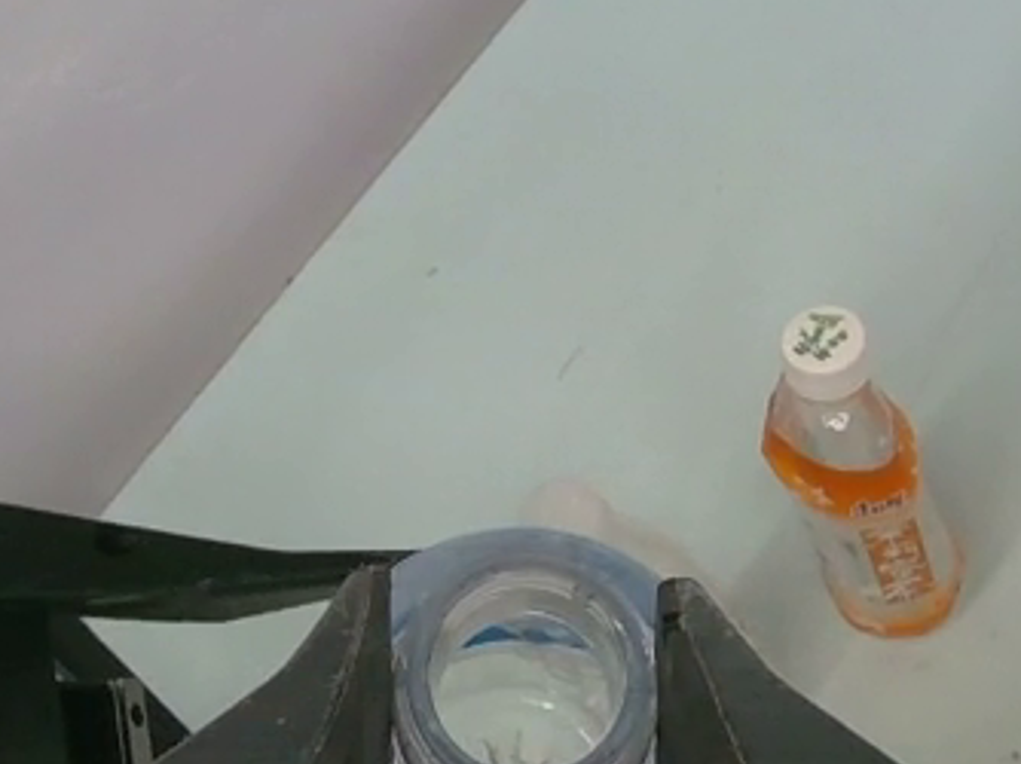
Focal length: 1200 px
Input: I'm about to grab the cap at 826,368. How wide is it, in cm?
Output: It's about 2.7 cm across.
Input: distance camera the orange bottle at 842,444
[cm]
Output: Roughly 43.1 cm from the viewpoint.
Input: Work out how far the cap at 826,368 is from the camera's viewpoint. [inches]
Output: The cap at 826,368 sits about 16.0 in away.
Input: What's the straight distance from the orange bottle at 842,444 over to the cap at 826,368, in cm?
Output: Estimated: 3.8 cm.
